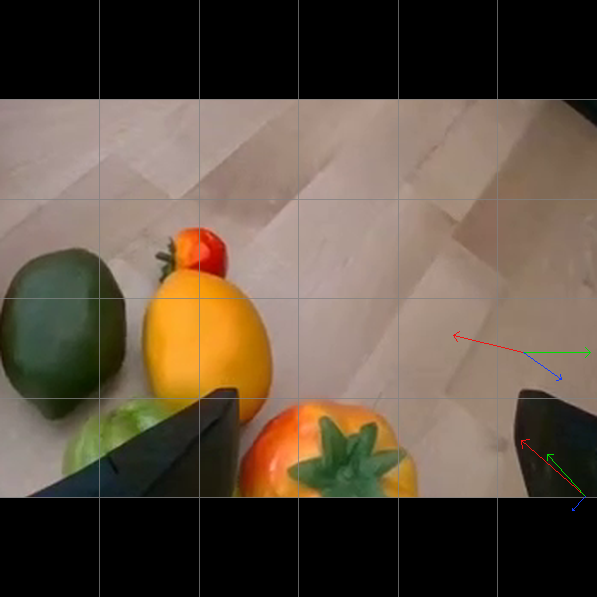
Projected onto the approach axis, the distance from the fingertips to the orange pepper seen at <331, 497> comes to 0.083m.
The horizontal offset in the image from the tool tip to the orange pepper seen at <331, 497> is 0.003m left.
